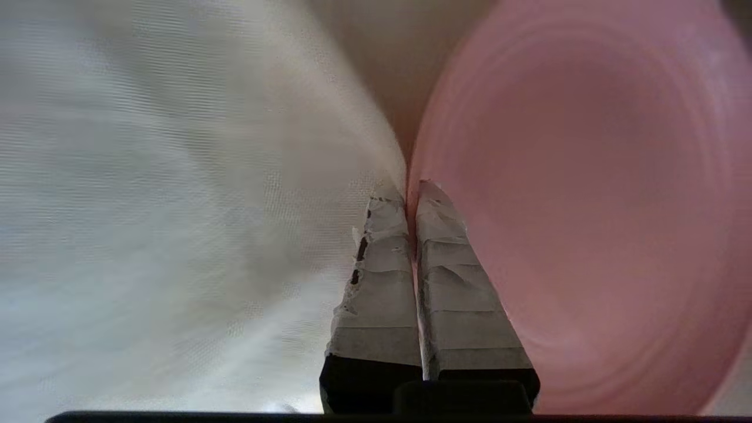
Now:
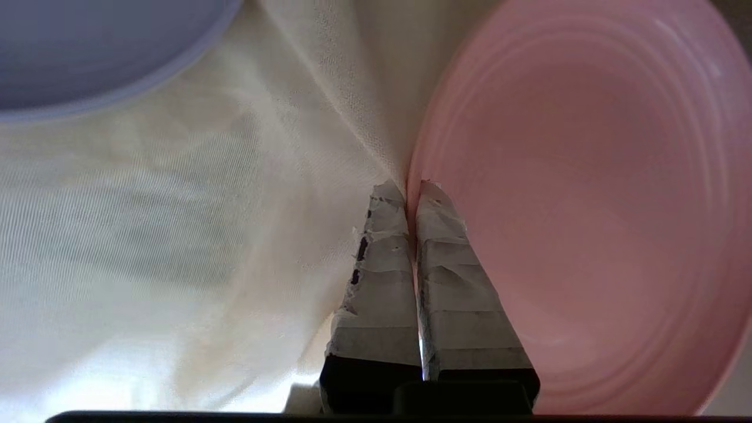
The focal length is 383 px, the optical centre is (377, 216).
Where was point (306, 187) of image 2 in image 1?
[201, 260]
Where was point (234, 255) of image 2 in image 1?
[95, 378]
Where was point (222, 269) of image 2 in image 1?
[78, 401]
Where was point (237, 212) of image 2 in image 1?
[84, 318]
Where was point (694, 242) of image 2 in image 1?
out of view
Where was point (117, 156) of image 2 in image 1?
out of view
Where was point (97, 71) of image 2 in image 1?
out of view
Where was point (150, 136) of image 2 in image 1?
out of view
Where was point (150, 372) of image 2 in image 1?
out of view
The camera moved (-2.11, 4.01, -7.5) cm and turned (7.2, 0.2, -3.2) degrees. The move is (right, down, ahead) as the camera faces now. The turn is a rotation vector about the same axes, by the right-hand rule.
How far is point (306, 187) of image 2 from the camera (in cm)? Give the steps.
Same point in image 1: (201, 260)
Lens distortion: small
Corrected for the turn = (201, 260) rotated by (-7.2, -0.2, 3.2) degrees = (192, 300)
Parallax in x = 192 - 306 = -114 px
Pixels from centre = 192 - 377 = -185 px
Depth = (focal length * move right - pixels from centre * move ahead) / parallax = (383 * (-2.11) - (-185) * (-7.5)) / (-114) = (-808.13 - 1387.5) / (-114) = -2195.63 / (-114) = 19.3 cm
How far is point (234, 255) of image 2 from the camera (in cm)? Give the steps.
Same point in image 1: (95, 378)
Lens distortion: small
Corrected for the turn = (95, 378) rotated by (-7.2, -0.2, 3.2) degrees = (65, 421)
Parallax in x = 65 - 234 = -169 px
Pixels from centre = 65 - 377 = -312 px
Depth = (focal length * move right - pixels from centre * move ahead) / parallax = (383 * (-2.11) - (-312) * (-7.5)) / (-169) = (-808.13 - 2340) / (-169) = -3148.13 / (-169) = 18.6 cm
